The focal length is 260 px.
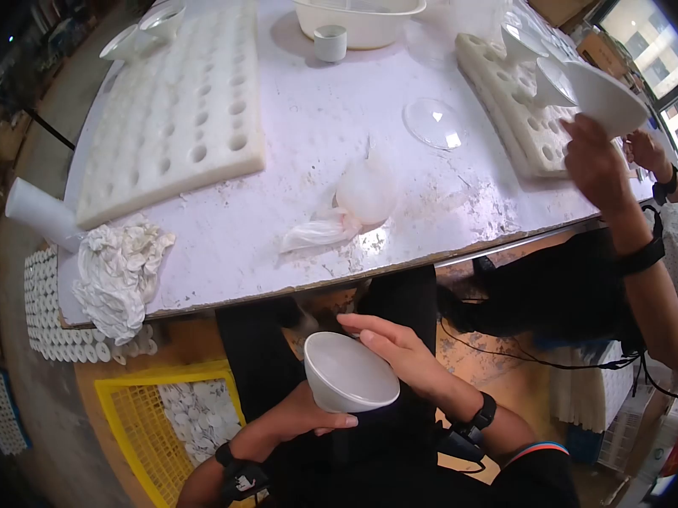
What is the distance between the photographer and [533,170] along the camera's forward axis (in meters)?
0.335

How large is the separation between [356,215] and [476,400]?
0.269 meters

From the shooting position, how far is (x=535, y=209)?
369 millimetres

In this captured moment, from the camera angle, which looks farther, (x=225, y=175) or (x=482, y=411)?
(x=225, y=175)

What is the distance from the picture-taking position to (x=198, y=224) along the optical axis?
1.066ft

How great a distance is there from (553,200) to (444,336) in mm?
822

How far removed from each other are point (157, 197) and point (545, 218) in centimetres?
64.8

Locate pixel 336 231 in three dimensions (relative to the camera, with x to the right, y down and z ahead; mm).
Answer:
(-3, -27, 308)

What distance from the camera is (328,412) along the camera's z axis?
0.845ft

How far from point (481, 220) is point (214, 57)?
0.558 metres

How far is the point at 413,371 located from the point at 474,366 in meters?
1.071

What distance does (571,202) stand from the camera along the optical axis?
1.254 feet

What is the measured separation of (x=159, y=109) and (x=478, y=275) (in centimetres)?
130.9

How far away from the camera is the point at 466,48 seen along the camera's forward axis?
0.368m

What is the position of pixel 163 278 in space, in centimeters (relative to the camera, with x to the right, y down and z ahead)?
(-24.8, 3.5, 30.7)

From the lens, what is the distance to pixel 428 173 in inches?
14.17

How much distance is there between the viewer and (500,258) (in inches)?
45.53

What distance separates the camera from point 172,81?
1.079 ft

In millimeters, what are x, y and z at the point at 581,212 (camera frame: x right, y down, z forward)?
(533, -92, 381)
